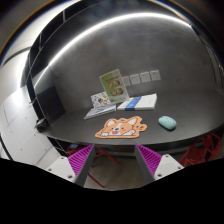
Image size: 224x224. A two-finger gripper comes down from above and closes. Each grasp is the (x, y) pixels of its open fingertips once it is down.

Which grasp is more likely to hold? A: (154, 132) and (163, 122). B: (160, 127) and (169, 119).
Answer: B

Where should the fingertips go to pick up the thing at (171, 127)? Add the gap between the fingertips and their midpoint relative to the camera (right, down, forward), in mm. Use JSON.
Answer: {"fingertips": [[164, 130], [178, 123]], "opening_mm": 90, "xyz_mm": [273, 70, 328]}

